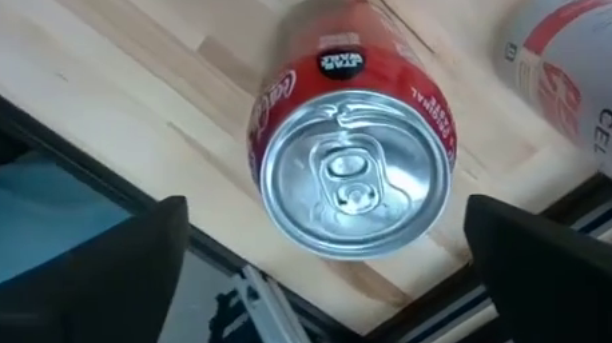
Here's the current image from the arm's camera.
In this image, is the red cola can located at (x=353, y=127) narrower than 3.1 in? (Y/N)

Y.

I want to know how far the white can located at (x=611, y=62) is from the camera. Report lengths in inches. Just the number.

5.4

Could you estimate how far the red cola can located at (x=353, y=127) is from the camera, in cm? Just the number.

11.4

